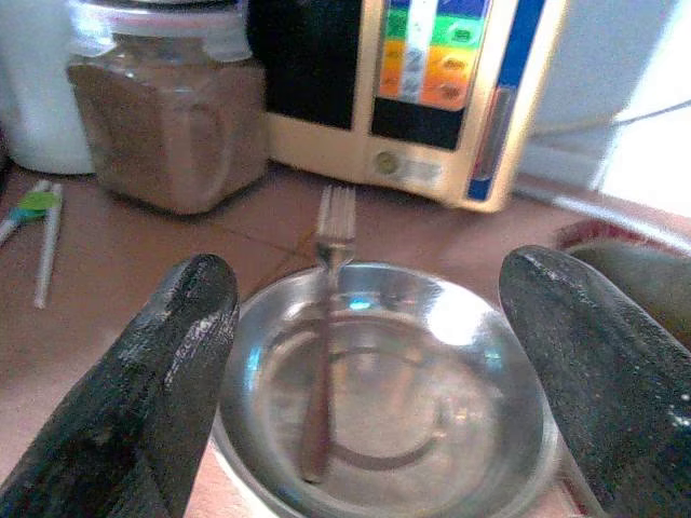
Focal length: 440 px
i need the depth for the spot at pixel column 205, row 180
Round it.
The spot at pixel column 205, row 180 sits about 0.33 m away.

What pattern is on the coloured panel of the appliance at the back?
Rainbow-coloured horizontal bands

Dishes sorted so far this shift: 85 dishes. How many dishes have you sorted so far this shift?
I have sorted 85 dishes so far this shift.

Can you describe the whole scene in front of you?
A shiny metal bowl sits on a brownish surface between my two dark gripper fingers, with a fork resting across it. Behind it are a clear jar with brown contents and a gold-coloured appliance with a rainbow-striped panel. A white container stands at the back left, and part of another rounded container shows on the right.

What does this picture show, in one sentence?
It shows a fork lying across a shiny metal bowl on a cluttered surface, seen between two dark gripper fingers.

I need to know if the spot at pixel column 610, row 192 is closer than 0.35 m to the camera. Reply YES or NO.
NO

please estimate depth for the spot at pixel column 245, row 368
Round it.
About 0.21 m from the camera.

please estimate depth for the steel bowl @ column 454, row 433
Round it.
Estimated at 0.22 m.

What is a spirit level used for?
A spirit level is used to check whether a surface is perfectly horizontal or vertical.

